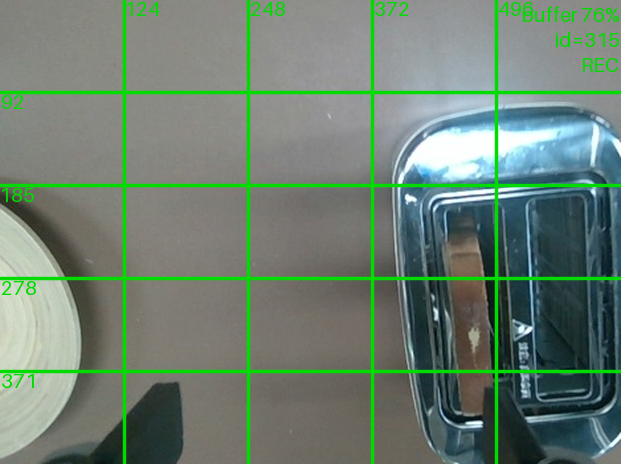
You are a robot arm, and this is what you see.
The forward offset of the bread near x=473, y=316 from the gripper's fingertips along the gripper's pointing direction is 151 mm.
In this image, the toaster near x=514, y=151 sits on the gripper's right.
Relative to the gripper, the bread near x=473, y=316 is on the right.
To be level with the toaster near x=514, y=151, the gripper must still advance 165 mm.
